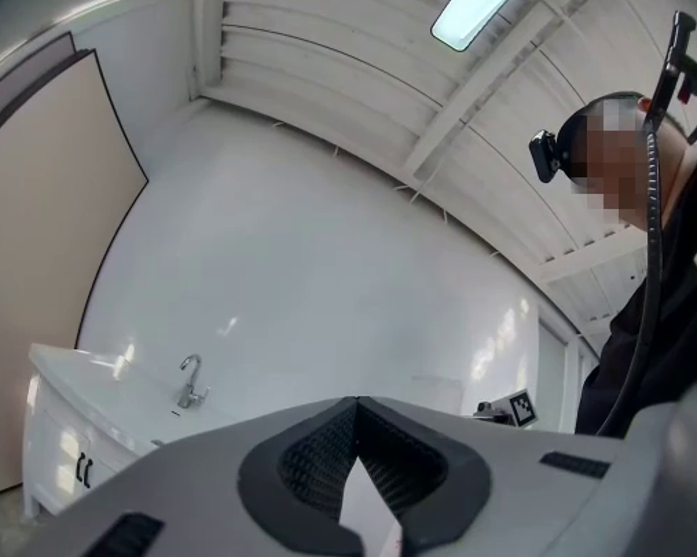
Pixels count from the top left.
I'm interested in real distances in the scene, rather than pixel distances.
| the point at column 186, row 416 → the point at column 206, row 330 length | 44.0 centimeters |
| the point at column 206, row 330 depth | 91.8 centimeters |
| the point at column 510, row 201 camera depth | 154.4 centimeters |
| depth of the point at column 272, row 293 | 109.7 centimeters |
| the point at column 278, row 307 camera distance | 108.1 centimeters |
| Distance (the point at column 187, row 374, the point at column 260, row 350) | 39.2 centimeters |
